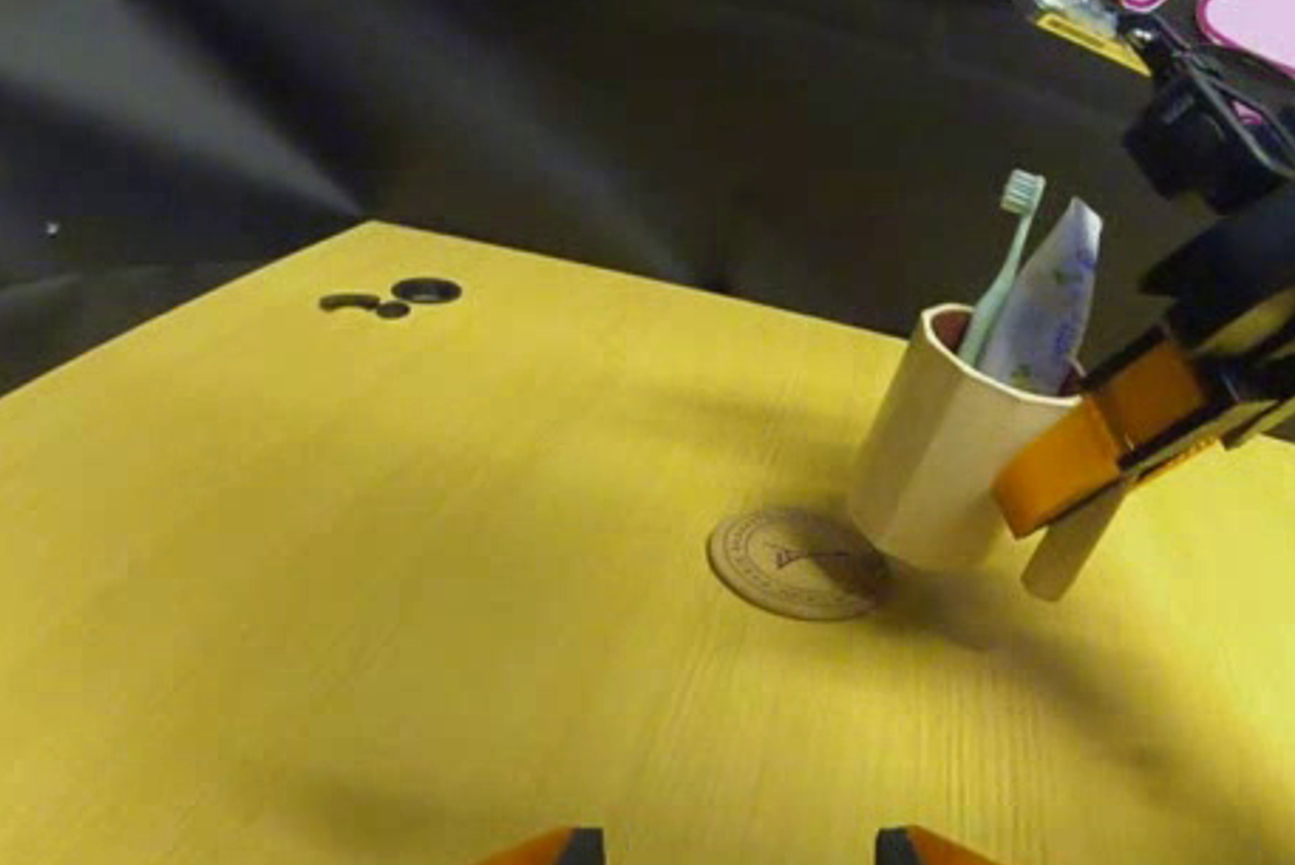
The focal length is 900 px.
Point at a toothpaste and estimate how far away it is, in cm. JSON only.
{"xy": [1047, 316], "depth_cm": 36.8}
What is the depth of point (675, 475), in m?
0.503
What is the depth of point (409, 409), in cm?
50.5
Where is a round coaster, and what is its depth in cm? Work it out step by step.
Pixel: (794, 557)
Edge pixels: (708, 545), (892, 582)
Size in the image = √((892 - 708)² + (582 - 545)²) = 188 px
Real size ≈ 9.5 cm
Distance = focal length × real size / size in the image = 900 × 9.5 / 188 = 45.5 cm
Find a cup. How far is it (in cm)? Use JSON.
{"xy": [956, 415], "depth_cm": 36.8}
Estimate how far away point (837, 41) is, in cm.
59.0
